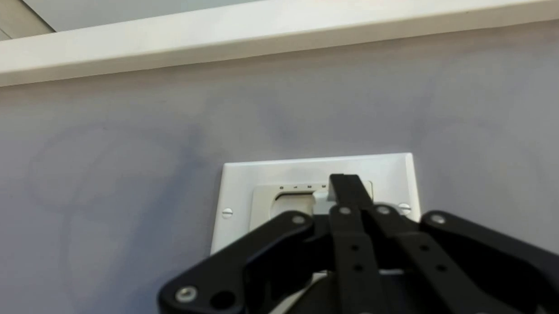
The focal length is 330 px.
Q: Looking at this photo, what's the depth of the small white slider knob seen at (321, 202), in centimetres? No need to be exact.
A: about 17 centimetres
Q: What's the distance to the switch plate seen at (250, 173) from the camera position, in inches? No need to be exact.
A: about 8 inches
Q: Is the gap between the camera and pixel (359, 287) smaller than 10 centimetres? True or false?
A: true
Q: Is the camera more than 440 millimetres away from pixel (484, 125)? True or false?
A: false
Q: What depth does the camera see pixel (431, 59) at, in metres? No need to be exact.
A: about 0.22 metres
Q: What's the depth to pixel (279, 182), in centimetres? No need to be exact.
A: about 20 centimetres
